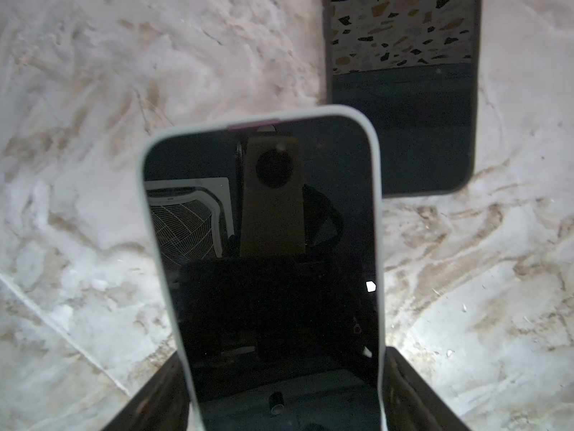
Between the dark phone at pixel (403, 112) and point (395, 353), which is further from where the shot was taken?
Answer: the dark phone at pixel (403, 112)
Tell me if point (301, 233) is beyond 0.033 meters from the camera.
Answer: yes
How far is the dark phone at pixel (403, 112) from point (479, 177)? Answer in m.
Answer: 0.056 meters
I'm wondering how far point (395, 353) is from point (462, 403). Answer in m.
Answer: 0.109 meters
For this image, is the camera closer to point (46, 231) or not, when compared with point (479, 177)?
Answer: no
